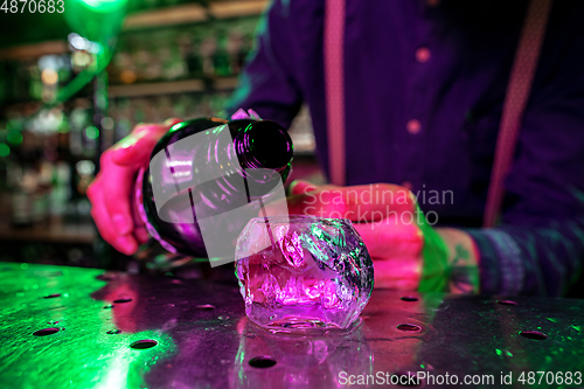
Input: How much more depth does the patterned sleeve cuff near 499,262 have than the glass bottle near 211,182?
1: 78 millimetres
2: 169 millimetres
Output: 2
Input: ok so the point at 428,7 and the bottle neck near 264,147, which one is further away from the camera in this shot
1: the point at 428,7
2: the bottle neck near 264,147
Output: 1
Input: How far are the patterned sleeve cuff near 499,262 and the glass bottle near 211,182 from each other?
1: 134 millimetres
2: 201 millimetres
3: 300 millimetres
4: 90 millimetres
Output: 3
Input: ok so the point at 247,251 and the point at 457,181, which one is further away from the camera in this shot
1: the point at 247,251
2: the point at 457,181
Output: 2
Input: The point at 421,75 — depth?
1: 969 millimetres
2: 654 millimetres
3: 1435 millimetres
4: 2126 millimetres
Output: 2
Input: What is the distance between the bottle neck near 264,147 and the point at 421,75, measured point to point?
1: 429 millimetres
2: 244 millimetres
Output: 1
